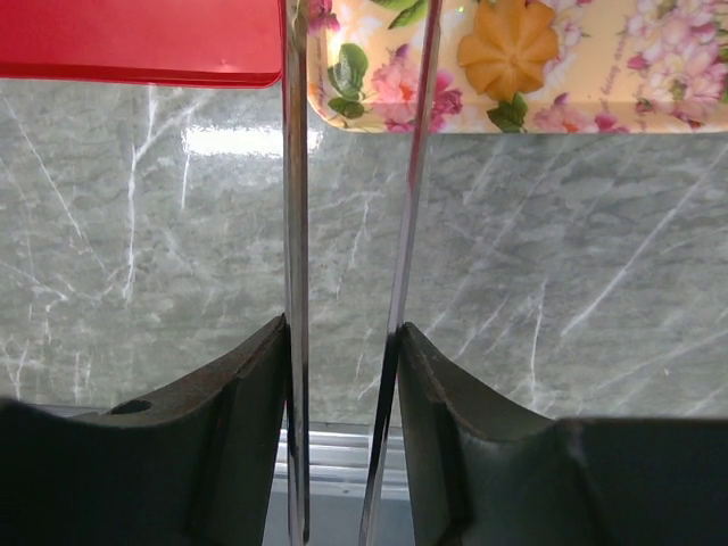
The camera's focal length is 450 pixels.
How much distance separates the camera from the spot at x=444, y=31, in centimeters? 19.9
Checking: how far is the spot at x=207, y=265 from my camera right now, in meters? 0.283
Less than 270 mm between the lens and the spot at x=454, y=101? yes
